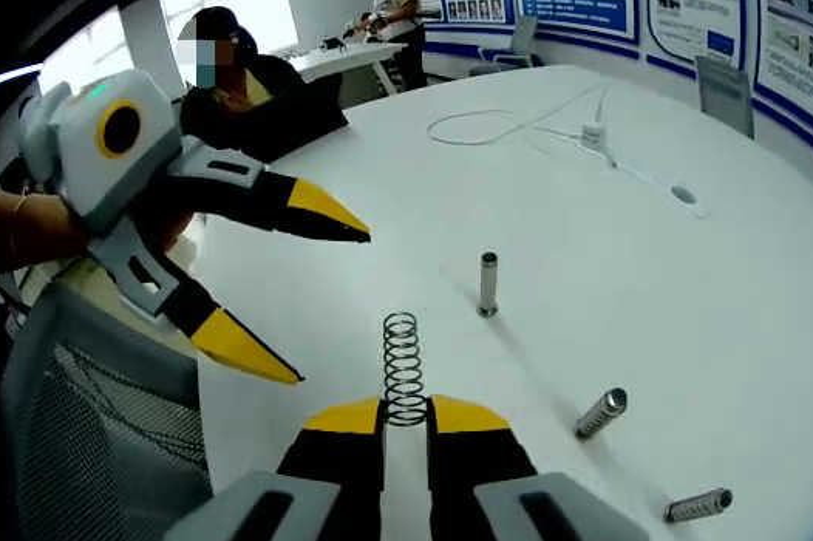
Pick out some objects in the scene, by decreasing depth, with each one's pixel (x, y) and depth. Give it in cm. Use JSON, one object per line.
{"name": "gray mesh chair", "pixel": [518, 54], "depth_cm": 226.0}
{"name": "white desk", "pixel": [319, 64], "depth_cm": 186.8}
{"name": "black laptop", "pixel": [305, 113], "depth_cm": 57.4}
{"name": "white charging cable", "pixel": [592, 138], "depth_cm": 41.7}
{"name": "white power adapter", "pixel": [594, 139], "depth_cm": 41.6}
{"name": "silver metal pin", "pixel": [489, 261], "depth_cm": 22.0}

